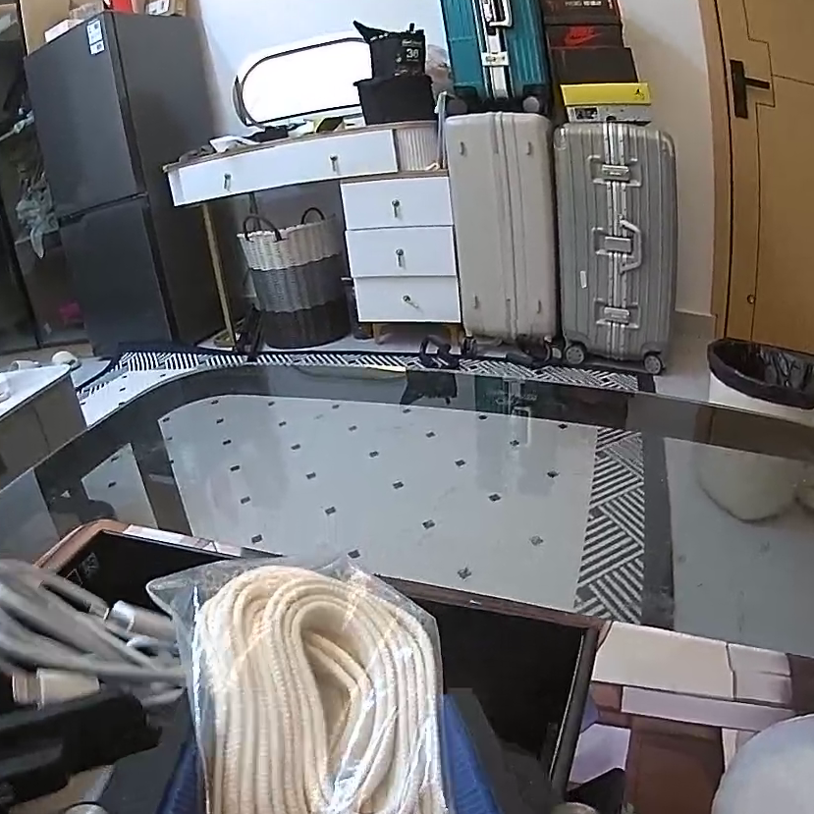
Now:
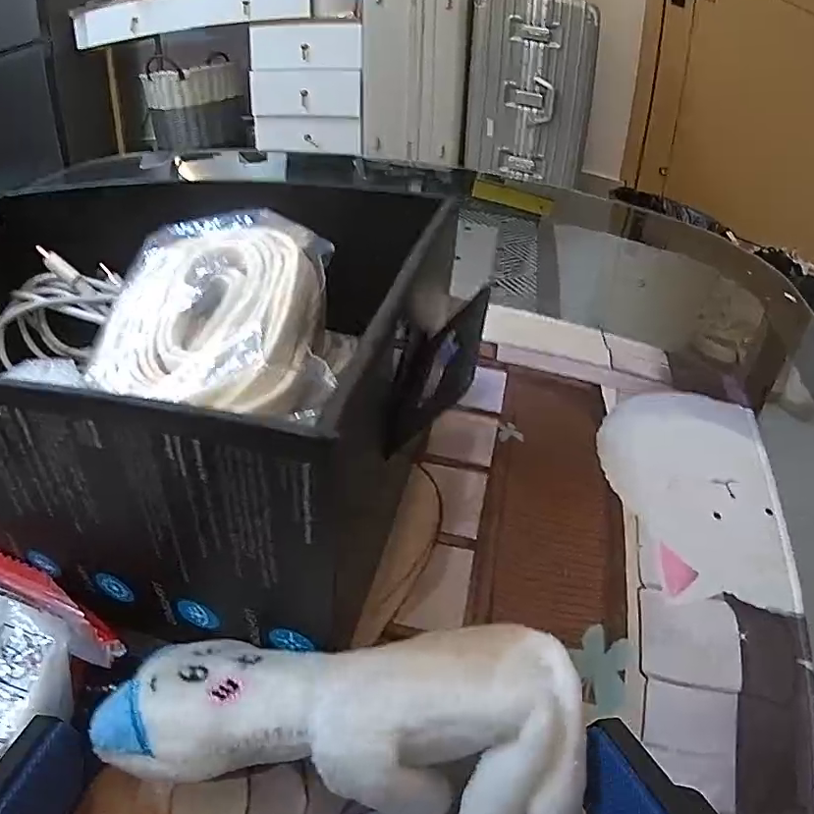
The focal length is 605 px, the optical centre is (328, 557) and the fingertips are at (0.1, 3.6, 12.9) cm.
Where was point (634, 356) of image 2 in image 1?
[757, 672]
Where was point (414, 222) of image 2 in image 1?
[563, 648]
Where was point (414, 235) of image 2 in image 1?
[567, 671]
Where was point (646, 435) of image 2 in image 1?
[762, 791]
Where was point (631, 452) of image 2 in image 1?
out of view
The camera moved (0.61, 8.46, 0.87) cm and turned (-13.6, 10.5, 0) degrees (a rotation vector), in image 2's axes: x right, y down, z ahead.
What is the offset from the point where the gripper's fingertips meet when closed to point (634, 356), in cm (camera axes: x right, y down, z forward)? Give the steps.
In image 1: (757, 672)
Lens distortion: too large to triangulate
Depth ≈ 23.2 cm
Right of the camera ≈ 13.5 cm
Down from the camera ≈ -8.9 cm
Offset = (right, down, depth) - fingertips = (13.5, -8.9, 23.2) - (0.1, 3.6, 12.9) = (13.4, -12.5, 10.3) cm
Between the fingers? no
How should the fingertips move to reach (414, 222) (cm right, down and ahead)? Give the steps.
In image 1: (563, 648)
Lens distortion: too large to triangulate
Depth ≈ 15.3 cm
Right of the camera ≈ 2.5 cm
Down from the camera ≈ -9.6 cm
Offset = (right, down, depth) - fingertips = (2.5, -9.6, 15.3) - (0.1, 3.6, 12.9) = (2.4, -13.2, 2.4) cm
Between the fingers? no
